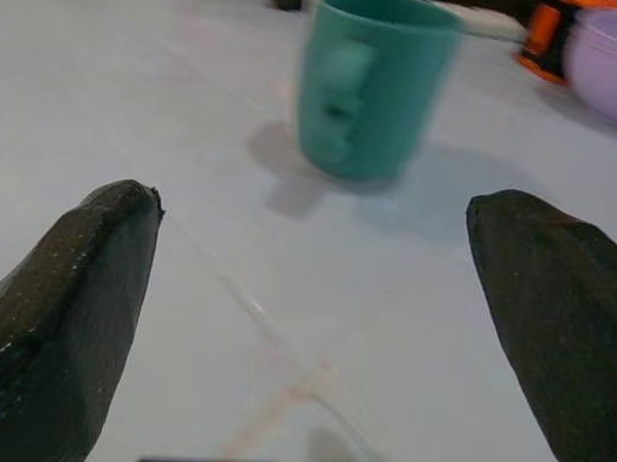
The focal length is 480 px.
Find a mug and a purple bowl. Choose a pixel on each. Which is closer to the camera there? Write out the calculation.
Mug: at (372, 82), depth ≈ 23.0 cm
Purple bowl: at (607, 63), depth ≈ 40.1 cm
Comparison: 23.0 < 40.1
Closer: mug
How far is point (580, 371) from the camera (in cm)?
6.6
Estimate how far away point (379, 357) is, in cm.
17.9
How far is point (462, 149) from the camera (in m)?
0.34
